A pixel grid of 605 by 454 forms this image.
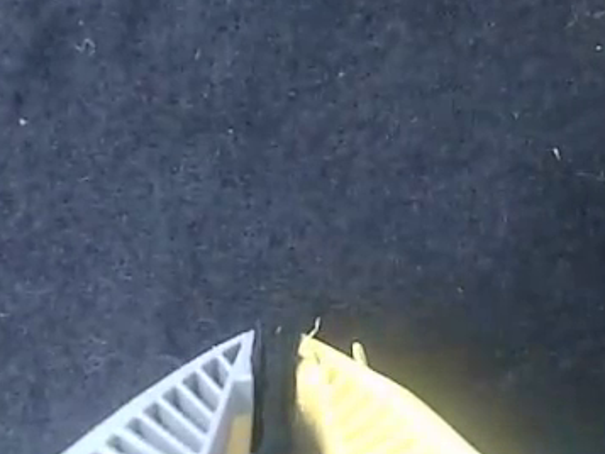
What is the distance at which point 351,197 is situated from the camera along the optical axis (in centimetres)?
13.9

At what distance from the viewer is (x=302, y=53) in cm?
14.1

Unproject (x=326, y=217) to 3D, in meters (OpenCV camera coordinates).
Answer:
(0.004, -0.002, 0.139)

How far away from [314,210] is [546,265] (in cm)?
4.2

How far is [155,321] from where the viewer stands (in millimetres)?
141

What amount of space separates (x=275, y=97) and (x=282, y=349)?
4.6cm

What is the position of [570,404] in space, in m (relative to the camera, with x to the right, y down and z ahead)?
(0.047, 0.031, 0.132)

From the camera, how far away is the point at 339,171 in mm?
139

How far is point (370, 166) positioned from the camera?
139 millimetres

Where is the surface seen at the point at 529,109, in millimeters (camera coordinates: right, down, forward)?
(41, -21, 137)

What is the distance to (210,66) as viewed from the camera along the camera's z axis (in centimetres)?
14.3

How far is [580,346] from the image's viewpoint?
13.3cm

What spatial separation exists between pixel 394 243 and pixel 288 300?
0.071 feet

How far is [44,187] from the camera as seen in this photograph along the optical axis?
0.144m

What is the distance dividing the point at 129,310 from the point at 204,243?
0.060ft

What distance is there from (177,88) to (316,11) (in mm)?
29

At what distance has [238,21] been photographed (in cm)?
14.3

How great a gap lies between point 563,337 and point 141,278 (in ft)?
0.250
